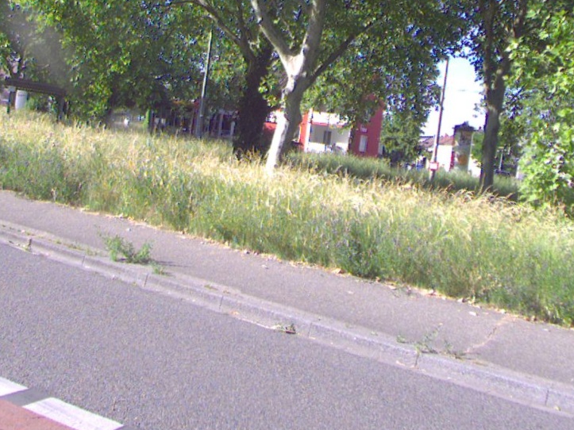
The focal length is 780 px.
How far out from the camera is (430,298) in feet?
28.7

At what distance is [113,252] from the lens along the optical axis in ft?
28.2

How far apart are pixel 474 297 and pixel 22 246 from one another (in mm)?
5240

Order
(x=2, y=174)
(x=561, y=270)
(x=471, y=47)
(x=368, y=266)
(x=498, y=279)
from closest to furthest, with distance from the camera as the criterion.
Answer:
(x=561, y=270) < (x=498, y=279) < (x=368, y=266) < (x=2, y=174) < (x=471, y=47)

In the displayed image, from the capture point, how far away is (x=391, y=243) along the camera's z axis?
9.18 meters

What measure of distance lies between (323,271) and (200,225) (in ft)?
7.43

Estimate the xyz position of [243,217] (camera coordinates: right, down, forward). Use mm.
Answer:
(-596, 32, 10501)

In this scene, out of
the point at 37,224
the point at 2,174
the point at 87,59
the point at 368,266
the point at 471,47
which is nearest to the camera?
the point at 368,266

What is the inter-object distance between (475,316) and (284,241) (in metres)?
2.94

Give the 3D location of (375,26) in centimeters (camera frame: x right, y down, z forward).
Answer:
(345, -717, 3079)

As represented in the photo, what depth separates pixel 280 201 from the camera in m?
11.0

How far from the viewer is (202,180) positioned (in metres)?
12.1

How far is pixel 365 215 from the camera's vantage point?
32.3ft

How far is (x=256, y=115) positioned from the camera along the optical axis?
32.1 m

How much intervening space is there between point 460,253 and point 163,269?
3578 millimetres

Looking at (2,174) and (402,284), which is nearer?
(402,284)

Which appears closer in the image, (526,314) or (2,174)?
(526,314)

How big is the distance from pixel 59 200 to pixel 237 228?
11.4 ft

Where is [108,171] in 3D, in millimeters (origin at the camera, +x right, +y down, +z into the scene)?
(-2985, -695, 12831)

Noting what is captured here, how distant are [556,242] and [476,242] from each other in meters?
0.91

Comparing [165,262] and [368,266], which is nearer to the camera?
[165,262]

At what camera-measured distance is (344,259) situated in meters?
9.37

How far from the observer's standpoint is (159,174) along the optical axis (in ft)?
39.5
